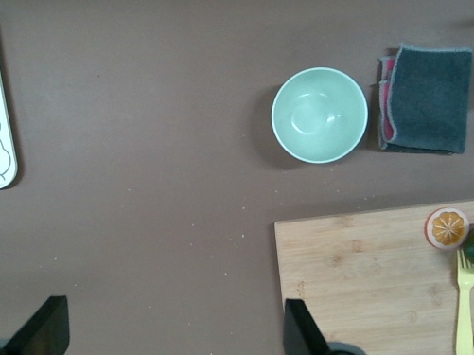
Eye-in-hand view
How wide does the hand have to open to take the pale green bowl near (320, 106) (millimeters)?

119 millimeters

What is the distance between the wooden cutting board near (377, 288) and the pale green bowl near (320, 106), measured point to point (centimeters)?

27.0 centimeters

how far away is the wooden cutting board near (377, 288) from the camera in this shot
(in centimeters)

51.7 centimeters

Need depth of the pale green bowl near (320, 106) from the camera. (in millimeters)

498 millimeters

